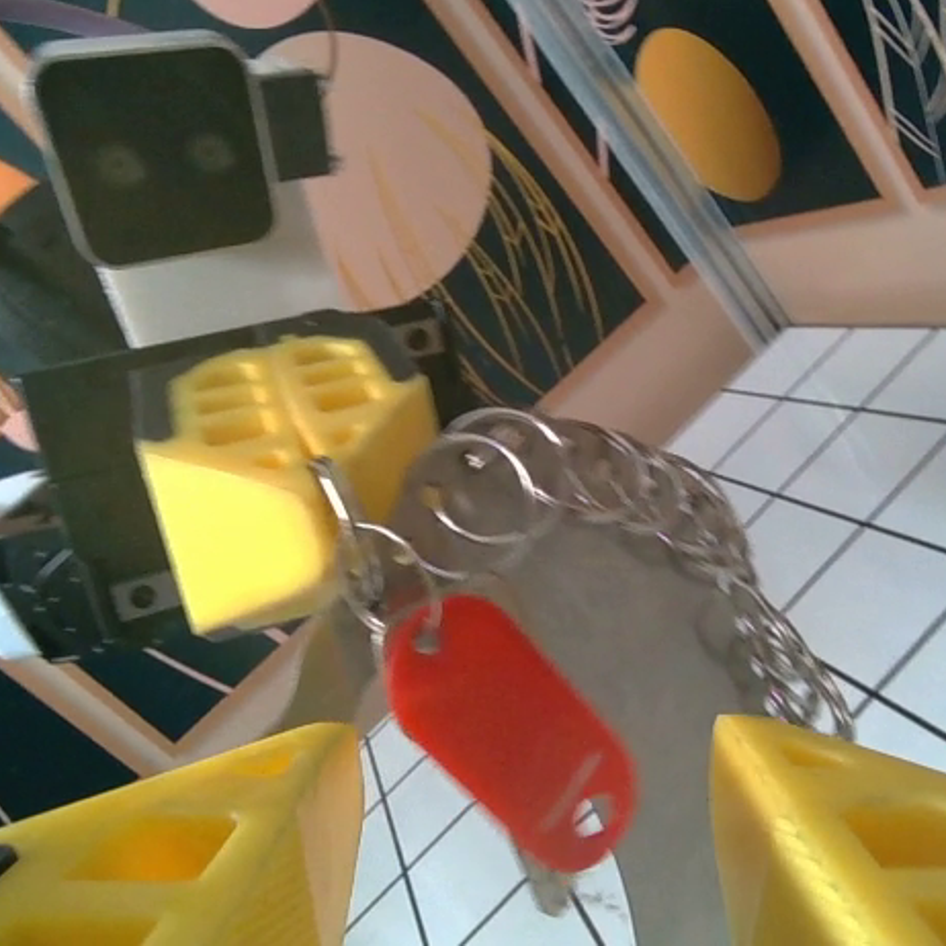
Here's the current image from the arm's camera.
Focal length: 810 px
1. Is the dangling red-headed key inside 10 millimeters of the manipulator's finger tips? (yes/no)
no
